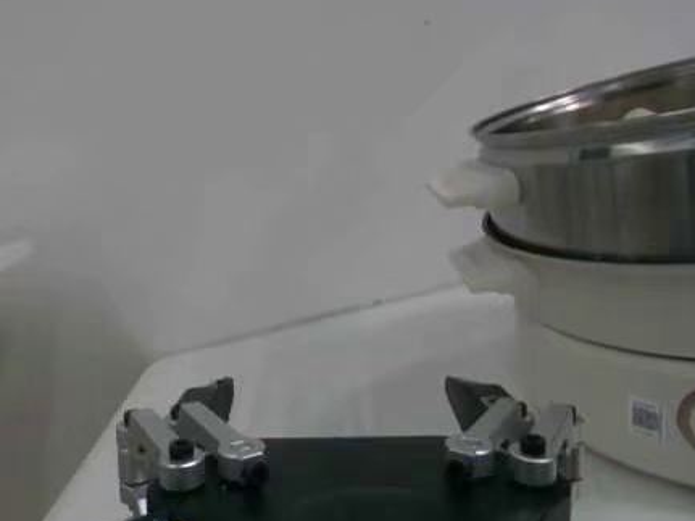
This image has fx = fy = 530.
Work out how far the spot at pixel (170, 97) is from the camera's viewpoint. Don't use digits.
Twenty-five inches.
Between the spot at pixel (121, 126) and the spot at pixel (170, 97), how far is it? Don't use digits.
Three inches.
The spot at pixel (586, 283) to the spot at pixel (516, 79), how far? Don't use digits.
Sixteen inches.
Checking: how far is the spot at pixel (384, 54) from my camera right now? Don't use digits.
Twenty-five inches.
Which one's nearer, the spot at pixel (516, 79) or the spot at pixel (586, 283)?
The spot at pixel (586, 283).
